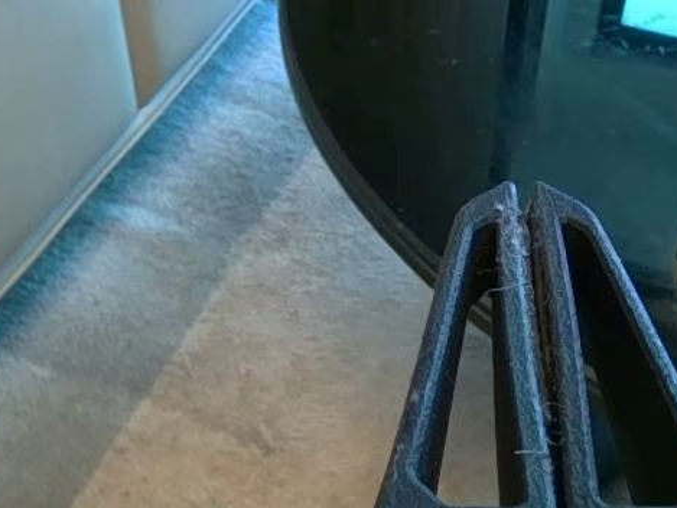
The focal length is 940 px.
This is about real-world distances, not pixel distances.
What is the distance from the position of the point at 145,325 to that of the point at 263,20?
0.596 metres

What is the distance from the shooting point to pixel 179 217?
118.4cm

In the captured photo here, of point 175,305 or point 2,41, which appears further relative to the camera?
point 175,305

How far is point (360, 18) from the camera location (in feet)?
2.144

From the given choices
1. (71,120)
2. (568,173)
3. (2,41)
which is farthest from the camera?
(71,120)

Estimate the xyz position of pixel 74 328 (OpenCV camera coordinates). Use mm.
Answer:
(-285, 83, 1066)

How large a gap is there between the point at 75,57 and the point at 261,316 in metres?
0.330

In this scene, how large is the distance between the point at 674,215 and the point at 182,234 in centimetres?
74.8

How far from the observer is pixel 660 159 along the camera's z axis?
0.548 m

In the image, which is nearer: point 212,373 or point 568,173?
point 568,173

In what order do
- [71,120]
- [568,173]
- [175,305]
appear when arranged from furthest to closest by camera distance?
[175,305] → [71,120] → [568,173]

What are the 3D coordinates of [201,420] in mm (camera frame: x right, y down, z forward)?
(-135, 169, 965)

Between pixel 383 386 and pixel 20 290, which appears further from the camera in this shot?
pixel 20 290

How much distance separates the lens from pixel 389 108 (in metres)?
0.587

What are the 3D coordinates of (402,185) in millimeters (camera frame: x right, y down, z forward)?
(37, -38, 538)

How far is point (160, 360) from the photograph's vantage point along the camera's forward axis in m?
1.025

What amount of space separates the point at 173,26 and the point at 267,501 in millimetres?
539

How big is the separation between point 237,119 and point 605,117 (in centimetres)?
80.1

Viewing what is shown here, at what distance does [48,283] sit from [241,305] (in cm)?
22.8

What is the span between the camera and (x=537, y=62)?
2.025 ft

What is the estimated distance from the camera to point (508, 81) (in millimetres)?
603

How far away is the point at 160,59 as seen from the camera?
1.093 meters

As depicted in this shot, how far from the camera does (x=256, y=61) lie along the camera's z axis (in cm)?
139.8
